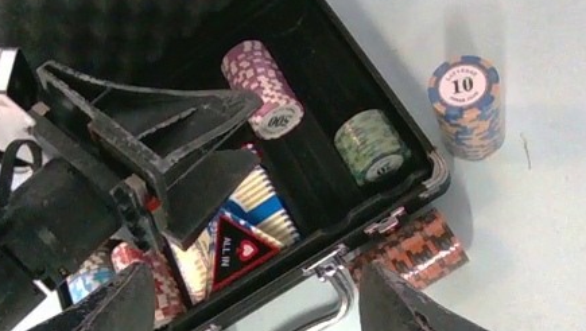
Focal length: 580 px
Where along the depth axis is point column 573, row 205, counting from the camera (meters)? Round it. It's about 0.37 meters away.
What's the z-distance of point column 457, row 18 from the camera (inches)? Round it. Close to 17 inches.
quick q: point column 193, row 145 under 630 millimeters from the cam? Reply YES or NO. YES
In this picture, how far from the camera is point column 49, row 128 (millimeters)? It's about 317 millimeters away.
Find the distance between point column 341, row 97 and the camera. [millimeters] It's roughly 439 millimeters from the lens.
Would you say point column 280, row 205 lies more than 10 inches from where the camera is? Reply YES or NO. YES
